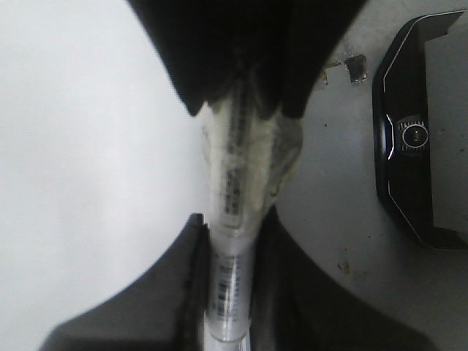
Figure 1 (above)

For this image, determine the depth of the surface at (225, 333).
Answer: ~0.111 meters
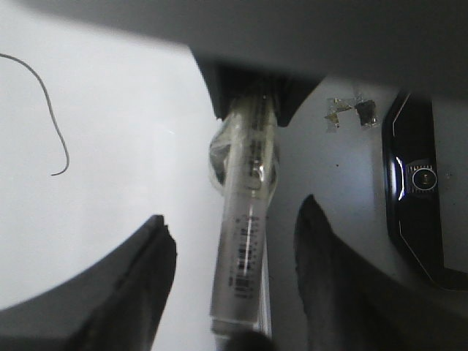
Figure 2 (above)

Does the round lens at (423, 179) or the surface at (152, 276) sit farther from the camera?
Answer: The round lens at (423, 179)
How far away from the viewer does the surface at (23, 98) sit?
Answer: ~0.260 meters
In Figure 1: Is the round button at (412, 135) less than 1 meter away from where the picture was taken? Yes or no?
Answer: Yes
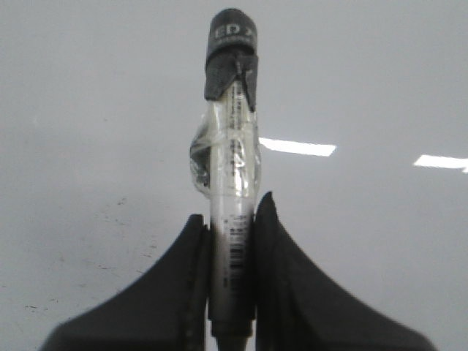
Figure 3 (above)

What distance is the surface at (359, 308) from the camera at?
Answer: ~0.070 meters
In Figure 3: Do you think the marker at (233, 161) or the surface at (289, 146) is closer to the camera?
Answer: The marker at (233, 161)
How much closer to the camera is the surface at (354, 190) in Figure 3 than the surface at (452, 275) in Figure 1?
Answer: 0.610 meters
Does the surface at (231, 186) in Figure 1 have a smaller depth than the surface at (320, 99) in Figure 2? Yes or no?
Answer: Yes
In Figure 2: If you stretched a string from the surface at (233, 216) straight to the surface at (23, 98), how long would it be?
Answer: ~0.221 meters
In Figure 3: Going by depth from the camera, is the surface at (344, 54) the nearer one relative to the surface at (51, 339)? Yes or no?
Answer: No
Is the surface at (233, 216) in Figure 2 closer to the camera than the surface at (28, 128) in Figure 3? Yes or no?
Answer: Yes
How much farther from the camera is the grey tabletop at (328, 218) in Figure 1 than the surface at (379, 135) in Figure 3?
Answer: 0.685 meters
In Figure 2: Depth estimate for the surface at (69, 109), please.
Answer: ~0.280 meters
